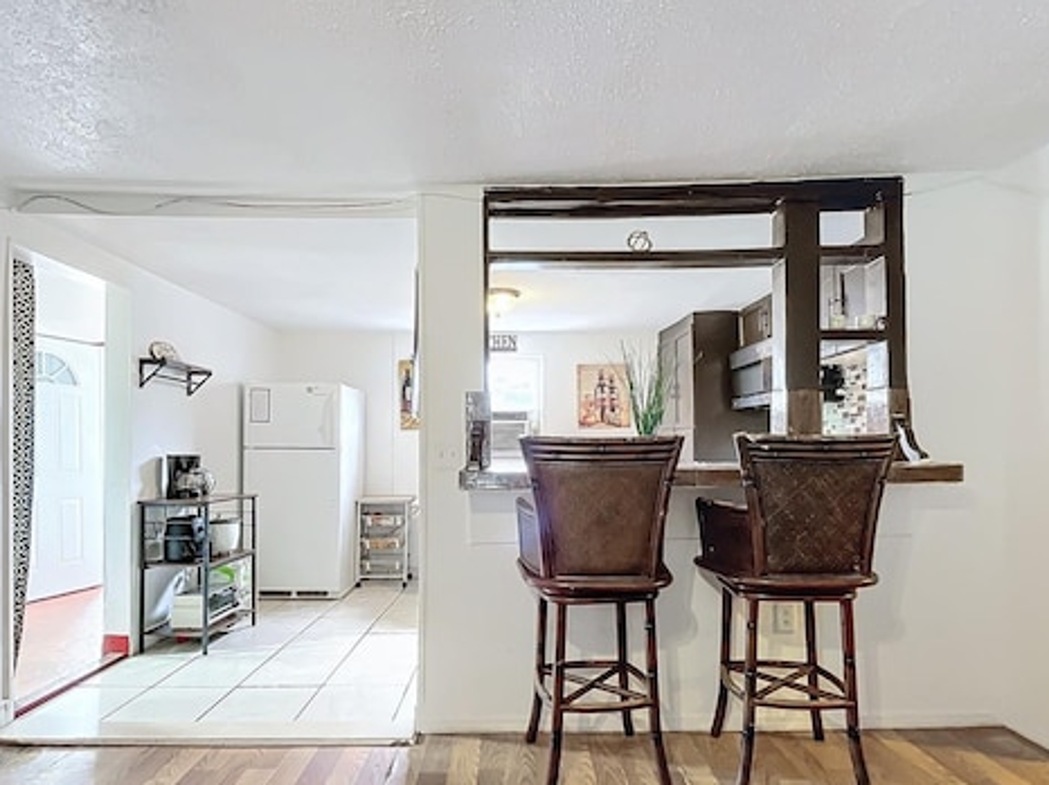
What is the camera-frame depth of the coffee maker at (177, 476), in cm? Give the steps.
Edge pixels: (180, 453), (180, 498)
Physical size parallel to the image plane ≈ 26.4 cm
Apparent size = 498 − 453 = 45 px
Focal length ≈ 730 px
Depth = focal length × physical size / apparent size = 730 × 26.4 / 45 = 428.3 cm
